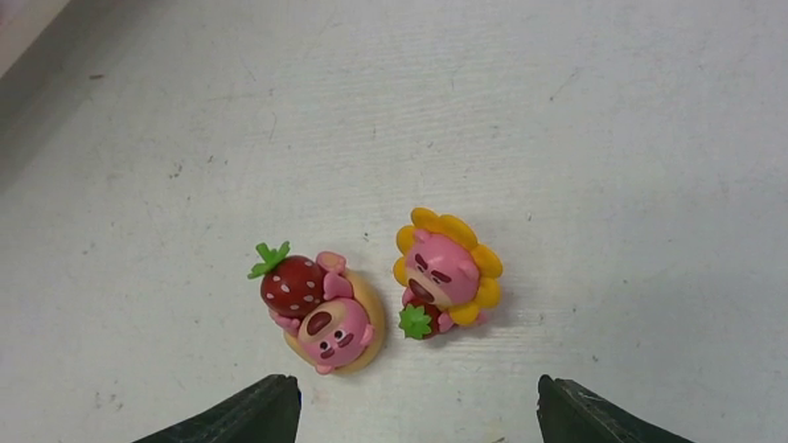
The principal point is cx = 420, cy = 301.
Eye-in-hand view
Prompt: What is the position of the flower toy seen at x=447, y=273 expressed in the camera frame? Axes: x right, y up, z backward. Answer in cm.
Response: 1.2, 1.2, -22.3

